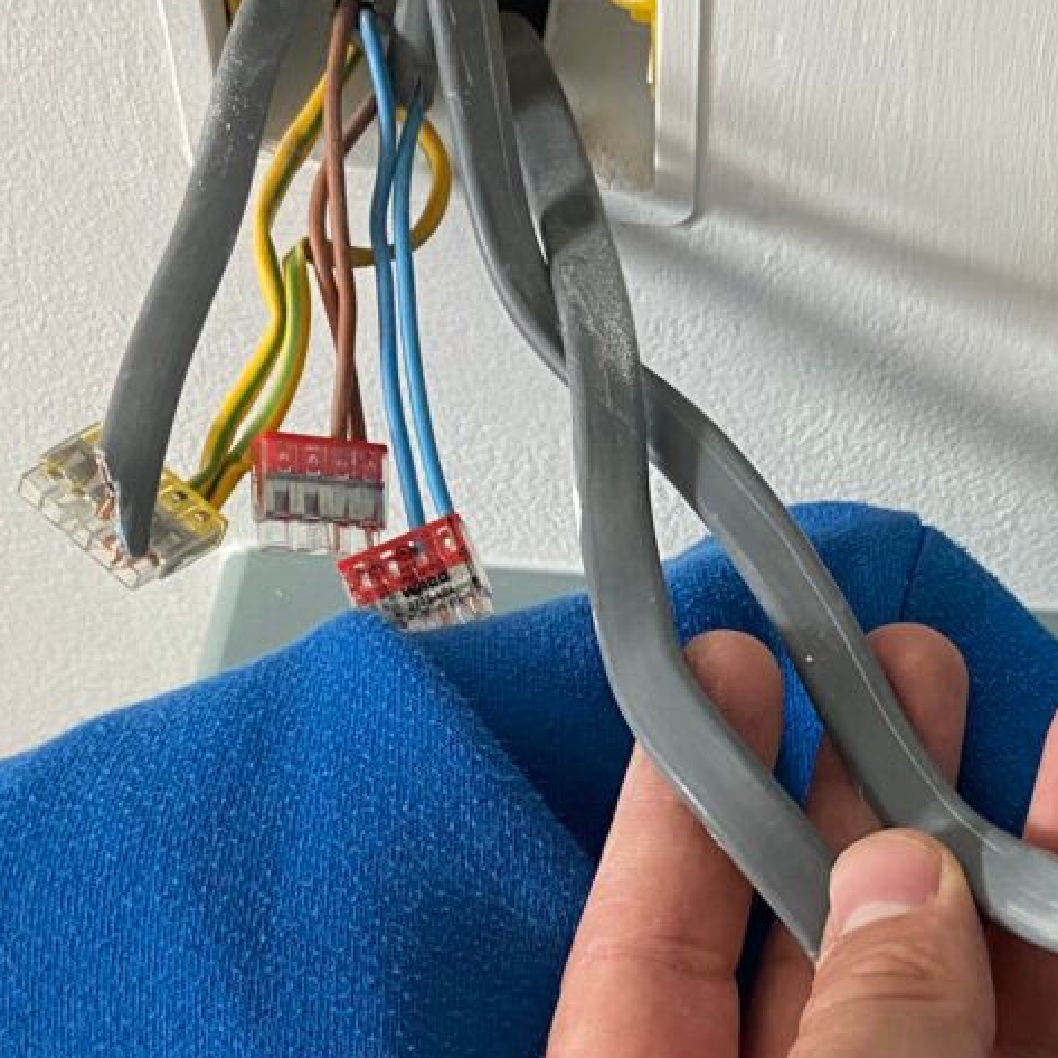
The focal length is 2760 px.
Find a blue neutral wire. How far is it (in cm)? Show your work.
Location: (383, 276)
Edge pixels: (365, 10), (410, 526)
Size in the image = sqrt((410 - 365)^2 + (526 - 10)^2) = 518 px
Actual size: about 6.8 cm
Distance = focal length * actual size / size in the image = 2760 * 6.8 / 518 = 36.2 cm
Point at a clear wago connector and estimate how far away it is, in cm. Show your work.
Location: (92, 513)
Edge pixels: (25, 473), (209, 551)
Size in the image = sqrt((209 - 25)^2 + (551 - 473)^2) = 200 px
Actual size: about 2.6 cm
Distance = focal length * actual size / size in the image = 2760 * 2.6 / 200 = 35.9 cm
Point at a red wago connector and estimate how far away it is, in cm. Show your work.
Location: (421, 578)
Edge pixels: (338, 575), (486, 582)
Size in the image = sqrt((486 - 338)^2 + (582 - 575)^2) = 148 px
Actual size: about 1.9 cm
Distance = focal length * actual size / size in the image = 2760 * 1.9 / 148 = 35.4 cm
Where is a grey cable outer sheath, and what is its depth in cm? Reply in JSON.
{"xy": [804, 575], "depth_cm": 33.6}
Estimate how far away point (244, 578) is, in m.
0.461
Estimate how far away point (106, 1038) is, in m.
0.335
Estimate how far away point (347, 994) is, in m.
0.332
